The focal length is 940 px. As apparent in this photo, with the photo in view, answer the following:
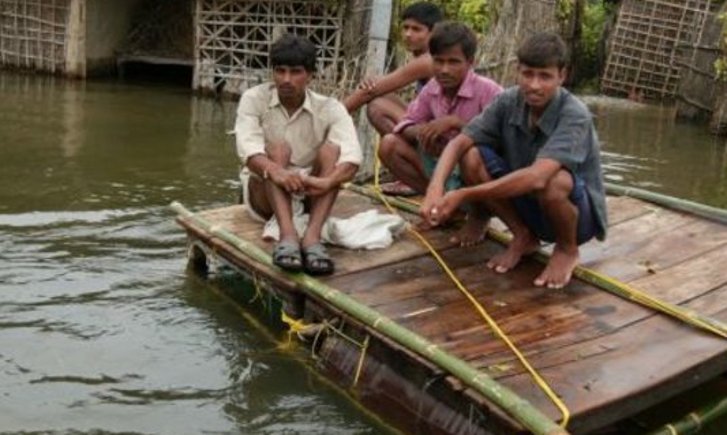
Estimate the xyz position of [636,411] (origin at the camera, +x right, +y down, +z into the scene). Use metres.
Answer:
(0.94, 0.66, 3.21)

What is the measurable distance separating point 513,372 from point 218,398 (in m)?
1.31

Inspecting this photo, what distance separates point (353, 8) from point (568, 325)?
31.9ft

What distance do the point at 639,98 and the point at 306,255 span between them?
13.5 meters

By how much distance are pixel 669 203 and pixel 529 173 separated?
1.84 m

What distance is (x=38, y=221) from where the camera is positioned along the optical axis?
20.6 feet

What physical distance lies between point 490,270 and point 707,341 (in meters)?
1.14

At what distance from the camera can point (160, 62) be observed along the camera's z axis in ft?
47.7

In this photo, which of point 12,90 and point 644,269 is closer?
point 644,269

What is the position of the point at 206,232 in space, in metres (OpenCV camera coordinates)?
(-0.81, 0.08, 4.93)

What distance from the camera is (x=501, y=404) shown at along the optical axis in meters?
3.03

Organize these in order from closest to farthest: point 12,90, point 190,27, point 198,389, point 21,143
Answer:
point 198,389 → point 21,143 → point 12,90 → point 190,27

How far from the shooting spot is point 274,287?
4415 millimetres

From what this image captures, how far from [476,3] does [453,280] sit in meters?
13.2

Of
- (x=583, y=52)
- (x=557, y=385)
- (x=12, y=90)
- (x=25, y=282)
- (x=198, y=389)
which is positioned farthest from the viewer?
(x=583, y=52)

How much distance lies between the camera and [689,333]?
3.62 m

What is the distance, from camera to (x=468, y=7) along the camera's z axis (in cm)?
1668

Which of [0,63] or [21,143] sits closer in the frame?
[21,143]

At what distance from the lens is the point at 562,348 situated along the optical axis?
11.6ft

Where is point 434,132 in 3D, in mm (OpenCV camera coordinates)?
(381, -454, 5041)

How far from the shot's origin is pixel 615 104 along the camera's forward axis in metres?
15.9

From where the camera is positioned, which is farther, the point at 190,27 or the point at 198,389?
the point at 190,27

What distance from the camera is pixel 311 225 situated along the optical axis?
457 centimetres
